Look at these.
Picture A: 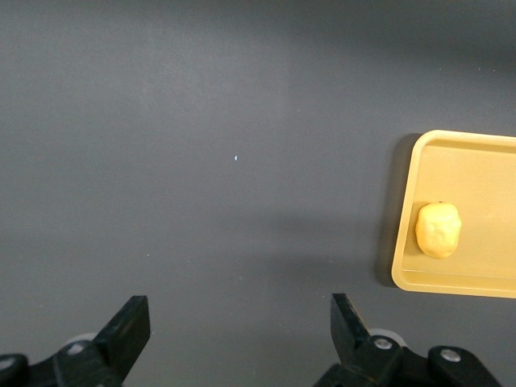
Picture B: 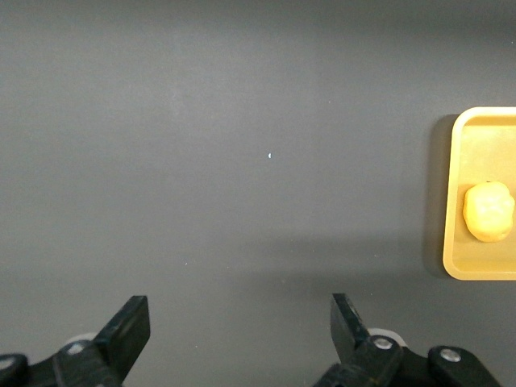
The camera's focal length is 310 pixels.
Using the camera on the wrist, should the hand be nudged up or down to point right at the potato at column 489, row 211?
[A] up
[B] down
A
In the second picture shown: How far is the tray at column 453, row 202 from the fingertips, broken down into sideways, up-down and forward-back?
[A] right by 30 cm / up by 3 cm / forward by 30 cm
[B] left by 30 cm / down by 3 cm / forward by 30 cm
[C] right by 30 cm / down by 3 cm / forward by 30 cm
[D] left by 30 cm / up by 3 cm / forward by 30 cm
A
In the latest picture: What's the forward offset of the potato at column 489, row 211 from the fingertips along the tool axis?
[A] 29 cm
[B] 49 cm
A
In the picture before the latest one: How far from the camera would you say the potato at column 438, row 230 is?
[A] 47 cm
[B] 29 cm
A
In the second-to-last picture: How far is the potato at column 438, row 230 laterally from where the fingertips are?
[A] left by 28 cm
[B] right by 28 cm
B
